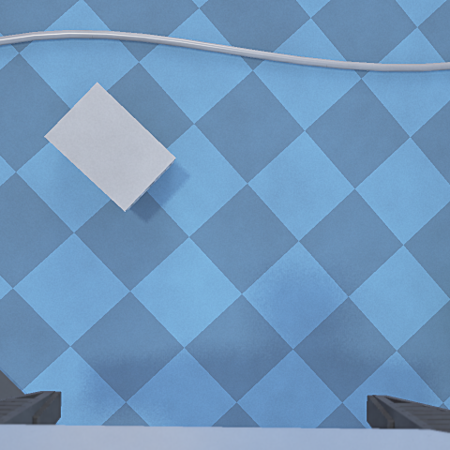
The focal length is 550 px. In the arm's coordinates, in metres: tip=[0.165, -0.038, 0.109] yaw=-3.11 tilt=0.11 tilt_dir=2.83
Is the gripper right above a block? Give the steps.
Block: pixel (111, 147)
Going straight down, the gripper lands at: (189, 309)
Error right in the image ≈ -0.037 m
Error up in the image ≈ 0.080 m
Image right, in the arm's axes = (cos(yaw), sin(yaw)) = (cos(-3.11), sin(-3.11)) = (-1.000, -0.032)
Image up, in the arm's axes = (-sin(yaw), cos(yaw)) = (0.032, -1.000)
Move = error right × image right + error up × image up = -0.037 × (-1.000, -0.032) + 0.080 × (0.032, -1.000) = (0.040, -0.079) m
Goal = tip + move = (0.165, -0.038) + (0.040, -0.079) = (0.205, -0.117) m
Distance to move = √(0.040² + (-0.079)²) = 0.089 m
Lined up (within 0.02 m)? 0.089 ≥ 0.02, so no
